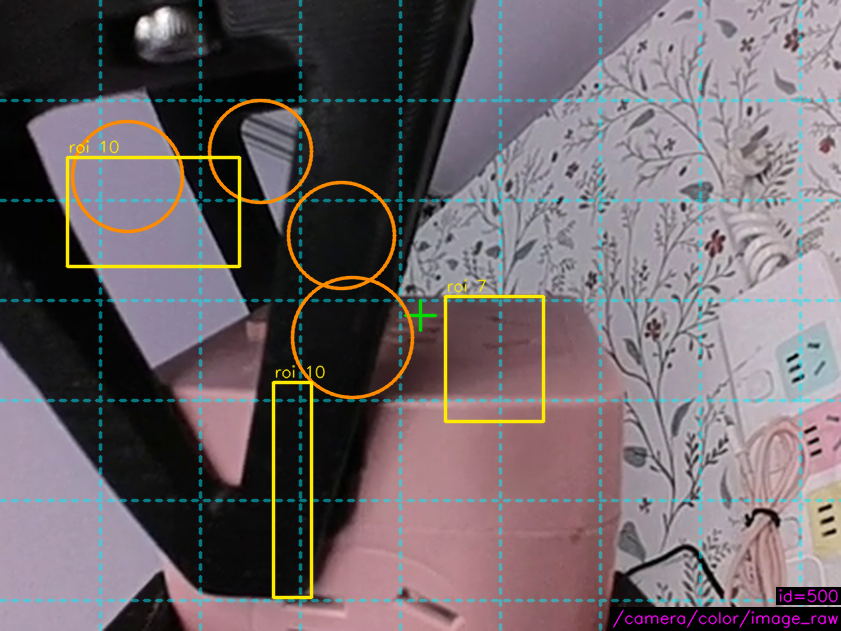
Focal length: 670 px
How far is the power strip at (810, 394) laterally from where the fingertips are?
Right 8.5 inches
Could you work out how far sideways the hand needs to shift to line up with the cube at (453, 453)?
Right 0.3 inches
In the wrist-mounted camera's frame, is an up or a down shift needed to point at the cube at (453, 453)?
Up
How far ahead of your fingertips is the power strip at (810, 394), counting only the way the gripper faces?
7.0 inches
